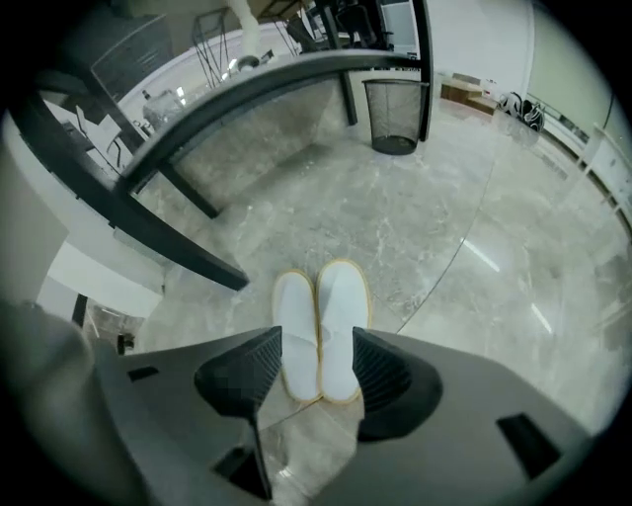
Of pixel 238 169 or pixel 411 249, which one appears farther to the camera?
pixel 238 169

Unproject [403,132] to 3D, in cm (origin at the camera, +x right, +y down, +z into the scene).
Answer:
(32.5, -45.8, 41.3)

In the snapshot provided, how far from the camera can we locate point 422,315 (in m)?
0.222

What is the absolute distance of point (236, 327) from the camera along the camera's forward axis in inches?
11.58

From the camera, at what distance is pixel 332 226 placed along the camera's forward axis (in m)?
0.344

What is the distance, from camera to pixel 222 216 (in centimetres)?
48.7

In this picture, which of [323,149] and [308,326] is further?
[323,149]

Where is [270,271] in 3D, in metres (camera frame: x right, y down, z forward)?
(-0.106, 0.035, 0.335)

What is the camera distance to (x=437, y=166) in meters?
0.357

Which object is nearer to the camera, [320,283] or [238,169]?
[320,283]

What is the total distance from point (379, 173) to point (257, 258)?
0.421 m

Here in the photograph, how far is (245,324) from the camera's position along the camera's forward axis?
29.3cm

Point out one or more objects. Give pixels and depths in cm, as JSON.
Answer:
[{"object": "floor", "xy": [434, 228], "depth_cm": 27.9}]

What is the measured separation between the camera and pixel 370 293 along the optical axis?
262 mm

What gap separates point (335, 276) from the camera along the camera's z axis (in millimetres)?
273

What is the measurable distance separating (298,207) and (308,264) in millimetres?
178

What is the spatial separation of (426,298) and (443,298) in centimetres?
3.7

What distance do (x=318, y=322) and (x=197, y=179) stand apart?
0.609 metres
